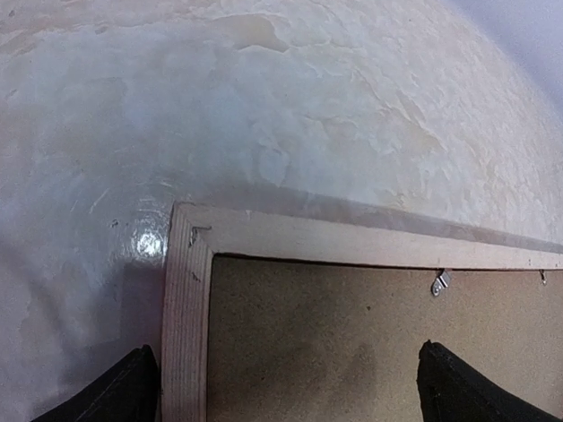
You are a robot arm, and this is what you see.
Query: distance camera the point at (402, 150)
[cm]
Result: Maybe 17.6 centimetres.
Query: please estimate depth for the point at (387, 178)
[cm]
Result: Its depth is about 16.6 centimetres.
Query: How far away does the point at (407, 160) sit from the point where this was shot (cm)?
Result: That's 17.6 centimetres.
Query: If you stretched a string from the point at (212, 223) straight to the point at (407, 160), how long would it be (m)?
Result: About 0.124 metres apart.
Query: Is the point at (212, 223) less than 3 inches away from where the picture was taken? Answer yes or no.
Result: No.
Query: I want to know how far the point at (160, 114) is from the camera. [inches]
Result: Roughly 4.9 inches from the viewpoint.
